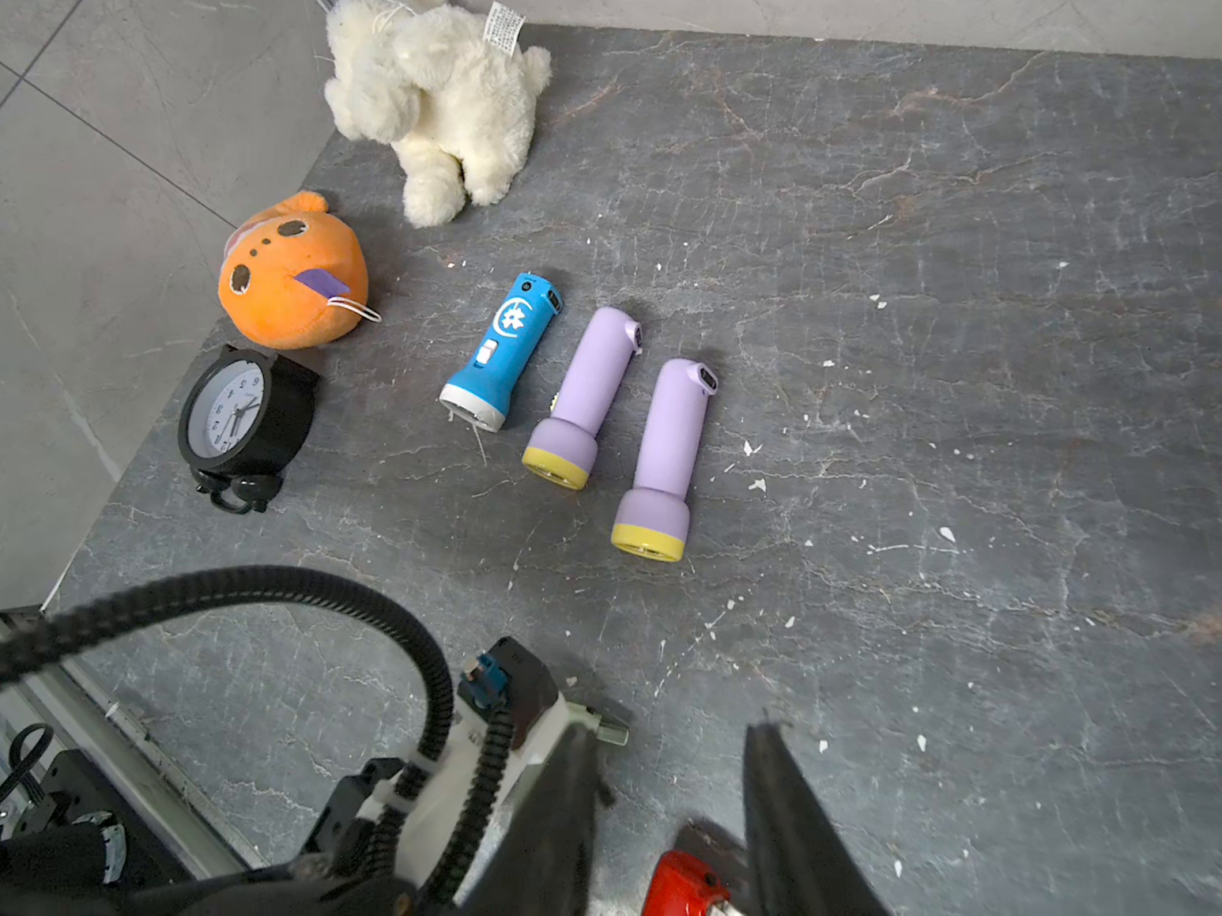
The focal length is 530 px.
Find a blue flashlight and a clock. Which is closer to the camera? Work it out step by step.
Blue flashlight: pixel (478, 390), depth ≈ 37.7 cm
Clock: pixel (247, 413), depth ≈ 45.3 cm
Depths: 37.7 < 45.3
Closer: blue flashlight
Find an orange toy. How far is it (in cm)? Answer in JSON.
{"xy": [294, 261], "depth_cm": 41.6}
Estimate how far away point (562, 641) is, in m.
0.347
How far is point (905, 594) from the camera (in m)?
0.299
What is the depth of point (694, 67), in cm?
46.6
